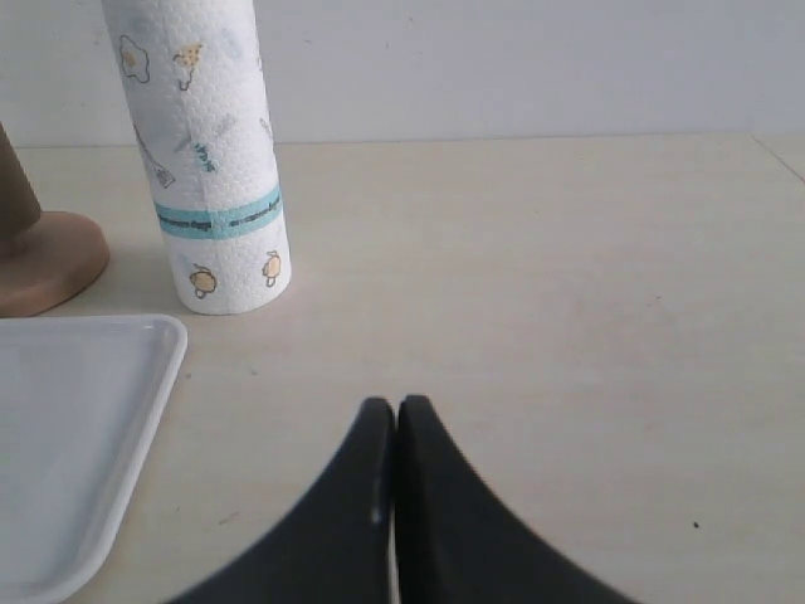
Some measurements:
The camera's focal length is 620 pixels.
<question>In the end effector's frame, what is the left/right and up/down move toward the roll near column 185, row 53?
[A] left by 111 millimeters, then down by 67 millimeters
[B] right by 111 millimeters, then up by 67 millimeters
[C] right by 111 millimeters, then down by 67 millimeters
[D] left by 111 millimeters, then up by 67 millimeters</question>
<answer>D</answer>
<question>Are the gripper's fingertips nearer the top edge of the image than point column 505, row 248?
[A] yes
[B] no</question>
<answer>B</answer>
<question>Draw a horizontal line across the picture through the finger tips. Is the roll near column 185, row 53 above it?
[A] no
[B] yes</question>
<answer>B</answer>
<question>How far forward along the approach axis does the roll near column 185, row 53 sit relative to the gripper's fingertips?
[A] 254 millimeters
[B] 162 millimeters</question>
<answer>A</answer>
